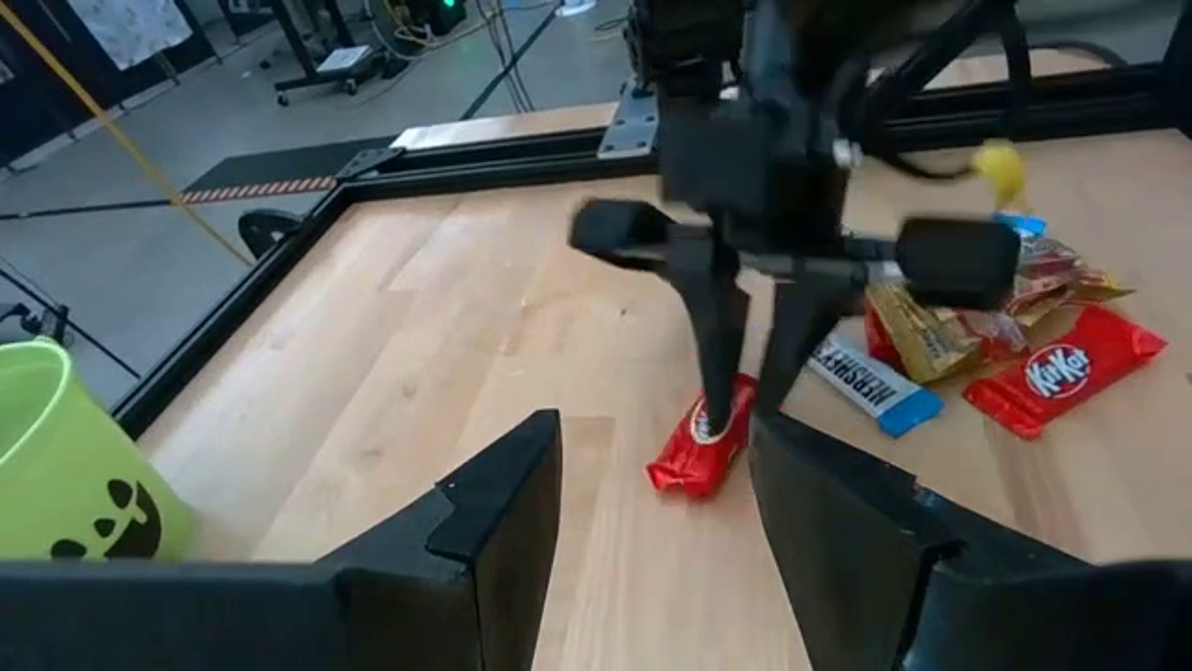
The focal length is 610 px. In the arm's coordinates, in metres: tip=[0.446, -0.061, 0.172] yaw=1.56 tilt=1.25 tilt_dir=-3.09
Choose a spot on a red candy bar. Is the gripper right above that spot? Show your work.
Red candy bar: at (706, 442)
Going straight down, the gripper lands: below the picture
Offset right in the picture ≈ 0.016 m
Offset up in the picture ≈ 0.128 m
Picture right, in the arm's axes = (cos(yaw), sin(yaw)) = (cos(1.56), sin(1.56)) = (0.011, 1.000)
Picture up, in the arm's axes = (-sin(yaw), cos(yaw)) = (-1.000, 0.011)
Move = offset right × picture right + offset up × picture up = 0.016 × (0.011, 1.000) + 0.128 × (-1.000, 0.011) = (-0.128, 0.017) m
Target = tip + move = (0.446, -0.061) + (-0.128, 0.017) = (0.318, -0.044) m
Distance to move = √((-0.128)² + 0.017²) = 0.129 m
Lined up (within 0.02 m)? 0.129 ≥ 0.02, so no
